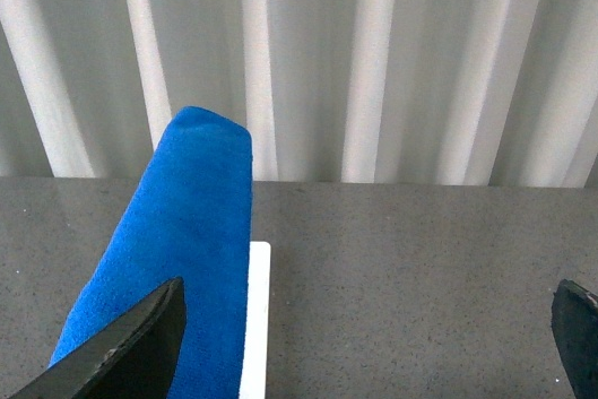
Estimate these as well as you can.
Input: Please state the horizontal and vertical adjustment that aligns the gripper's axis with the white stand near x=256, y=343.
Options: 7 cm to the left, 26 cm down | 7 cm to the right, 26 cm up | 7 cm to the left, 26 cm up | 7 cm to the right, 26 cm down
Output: 7 cm to the left, 26 cm down
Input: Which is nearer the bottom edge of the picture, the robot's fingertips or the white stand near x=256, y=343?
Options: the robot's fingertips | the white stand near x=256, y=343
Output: the white stand near x=256, y=343
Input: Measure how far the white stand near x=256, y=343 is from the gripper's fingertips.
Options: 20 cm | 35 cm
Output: 35 cm
